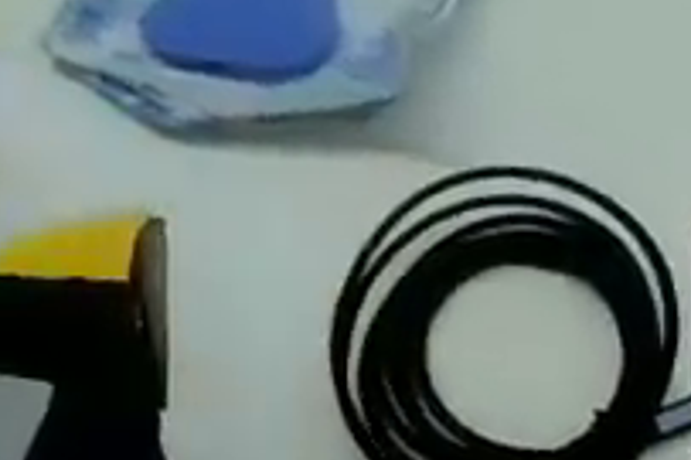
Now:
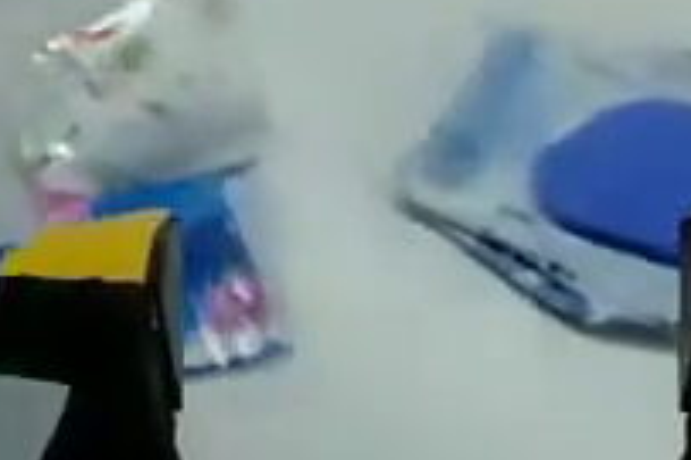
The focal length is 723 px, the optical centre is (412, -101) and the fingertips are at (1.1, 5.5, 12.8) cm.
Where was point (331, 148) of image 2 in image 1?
[10, 33]
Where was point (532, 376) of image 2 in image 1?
[138, 175]
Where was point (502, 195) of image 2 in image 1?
[117, 44]
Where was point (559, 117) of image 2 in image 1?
out of view
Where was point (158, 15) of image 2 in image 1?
out of view
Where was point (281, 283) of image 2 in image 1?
out of view
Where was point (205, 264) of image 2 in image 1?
out of view
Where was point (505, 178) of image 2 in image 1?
[122, 32]
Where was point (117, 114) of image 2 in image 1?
out of view
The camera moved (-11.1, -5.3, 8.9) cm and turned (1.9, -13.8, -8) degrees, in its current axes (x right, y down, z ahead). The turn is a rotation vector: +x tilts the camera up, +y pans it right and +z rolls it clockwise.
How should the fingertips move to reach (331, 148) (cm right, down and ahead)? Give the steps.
Match in image 1: (10, 33)
Lens distortion: large, but it has little effect on this depth
With the camera's turn undone = (10, 33) rotated by (-1.9, 13.8, 8) degrees = (198, 3)
Shift in y = 3 - 148 = -145 px
Pixels from centre = 3 - (-101) = 104 px
Depth = (focal length * move down - pixels from centre * move ahead) / shift = (723 * (-5.3) - 104 * 8.9) / (-145) = (-3831.9 - 925.6) / (-145) = -4757.5 / (-145) = 32.8 cm
Right of the camera: about -3.8 cm
Down from the camera: about 11.8 cm
Offset = (right, down, depth) - fingertips = (-3.8, 11.8, 32.8) - (1.1, 5.5, 12.8) = (-4.9, 6.3, 20.0) cm
Between the fingers? no
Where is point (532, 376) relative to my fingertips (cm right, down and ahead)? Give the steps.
Match in image 1: (138, 175)
Lens distortion: too large to triangulate
Depth by eye: about 21.3 cm
Right of the camera: about 4.3 cm
Down from the camera: about 16.9 cm
Offset = (right, down, depth) - fingertips = (4.3, 16.9, 21.3) - (1.1, 5.5, 12.8) = (3.2, 11.4, 8.5) cm
Between the fingers? no
